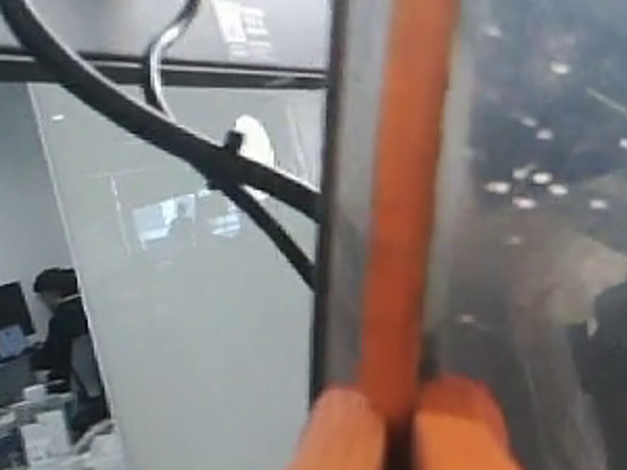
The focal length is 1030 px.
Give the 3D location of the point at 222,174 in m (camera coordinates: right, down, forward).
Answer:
(-0.017, -0.011, 0.191)

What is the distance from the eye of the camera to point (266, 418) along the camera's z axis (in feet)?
5.250

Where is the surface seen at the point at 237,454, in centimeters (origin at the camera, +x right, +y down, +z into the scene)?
(-11.4, 33.4, 161.1)

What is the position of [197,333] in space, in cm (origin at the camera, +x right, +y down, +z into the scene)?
(-17.6, 15.0, 161.6)

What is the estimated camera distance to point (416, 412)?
0.349 ft

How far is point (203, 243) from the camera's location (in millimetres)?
1615

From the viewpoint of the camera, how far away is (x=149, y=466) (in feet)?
5.392

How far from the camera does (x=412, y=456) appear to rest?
0.333 ft

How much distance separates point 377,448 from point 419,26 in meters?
0.042

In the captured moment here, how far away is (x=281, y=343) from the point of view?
1597 mm

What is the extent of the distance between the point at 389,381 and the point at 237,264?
150.5cm

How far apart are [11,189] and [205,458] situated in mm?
2090

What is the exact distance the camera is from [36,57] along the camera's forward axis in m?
0.186

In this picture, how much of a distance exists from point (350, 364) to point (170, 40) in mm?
131

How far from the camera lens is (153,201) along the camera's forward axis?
5.317 feet

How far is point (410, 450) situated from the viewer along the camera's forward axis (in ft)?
0.341
